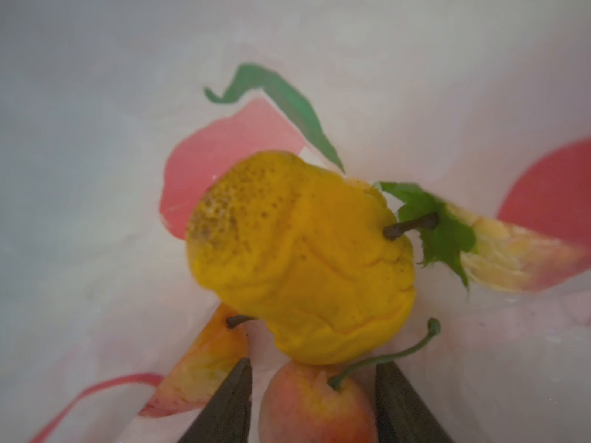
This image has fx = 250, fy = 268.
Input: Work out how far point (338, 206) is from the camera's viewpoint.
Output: 7.1 cm.
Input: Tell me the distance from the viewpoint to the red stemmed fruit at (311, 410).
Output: 7.5 cm.
